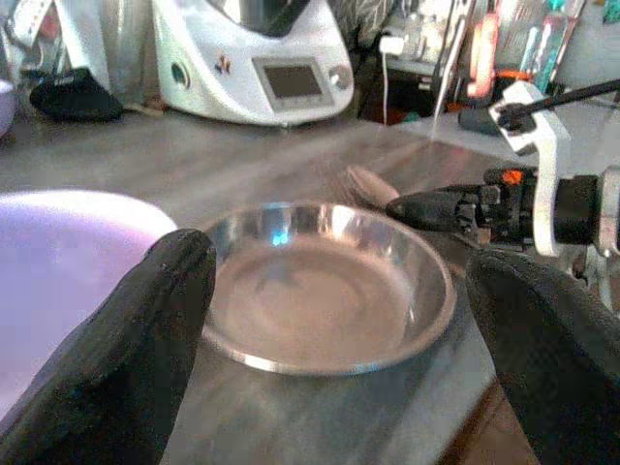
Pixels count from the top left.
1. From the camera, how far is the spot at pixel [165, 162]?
About 43.8 centimeters from the camera.
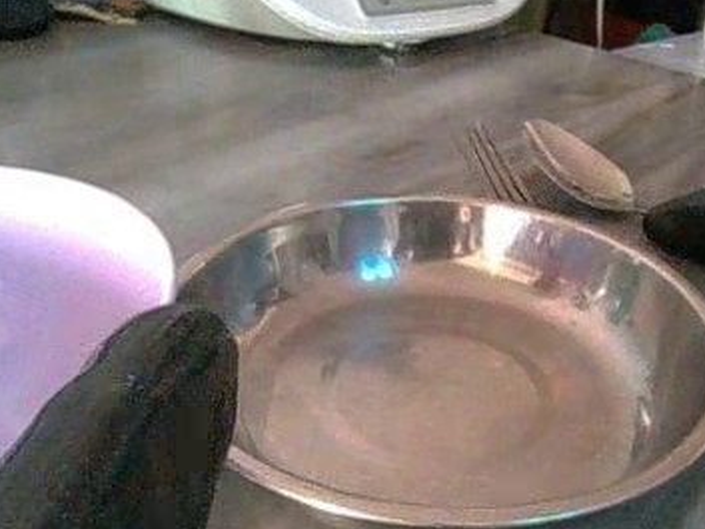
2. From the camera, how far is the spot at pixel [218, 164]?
About 40.0 centimeters from the camera.
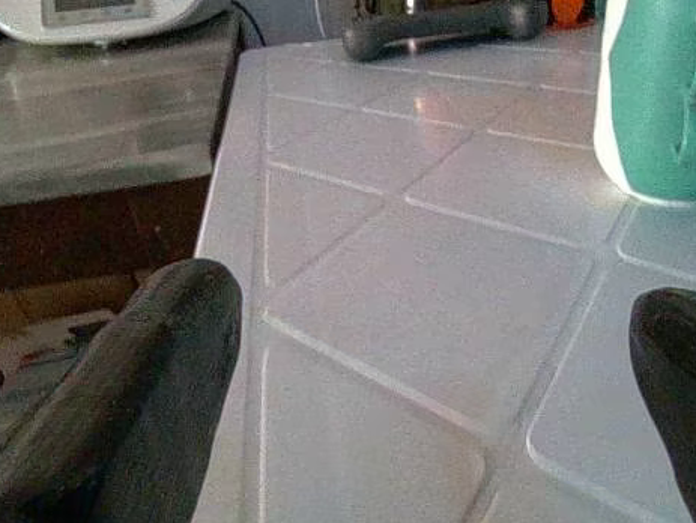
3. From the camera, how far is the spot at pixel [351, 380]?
About 18.9 centimeters from the camera.
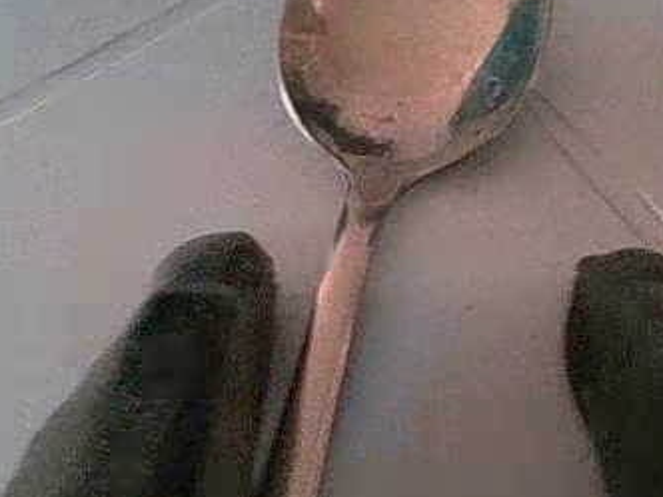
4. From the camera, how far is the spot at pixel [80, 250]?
About 11.3 centimeters from the camera.
